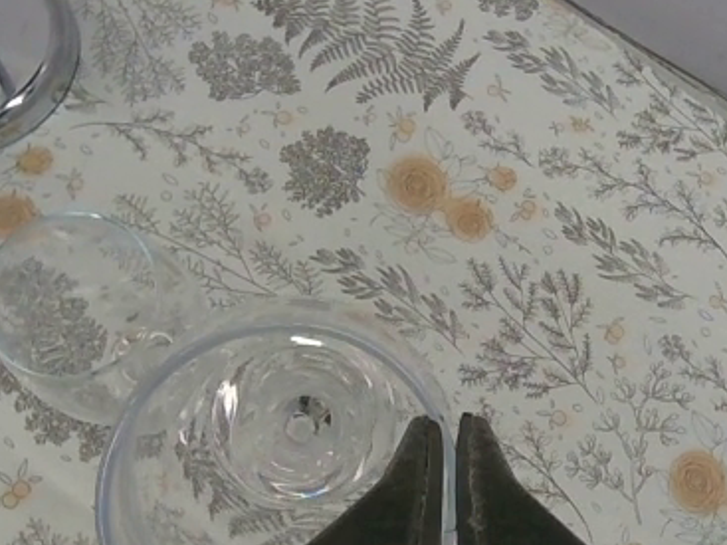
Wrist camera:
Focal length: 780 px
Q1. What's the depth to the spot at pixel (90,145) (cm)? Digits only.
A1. 52.2

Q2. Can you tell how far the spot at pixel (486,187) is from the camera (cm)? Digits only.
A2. 51.8

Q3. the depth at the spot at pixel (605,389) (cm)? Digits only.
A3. 47.5

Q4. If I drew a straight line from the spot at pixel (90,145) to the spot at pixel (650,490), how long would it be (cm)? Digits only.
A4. 41.3

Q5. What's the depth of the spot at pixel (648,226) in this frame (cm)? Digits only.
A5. 51.1

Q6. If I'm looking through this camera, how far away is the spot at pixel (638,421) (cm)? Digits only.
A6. 46.8

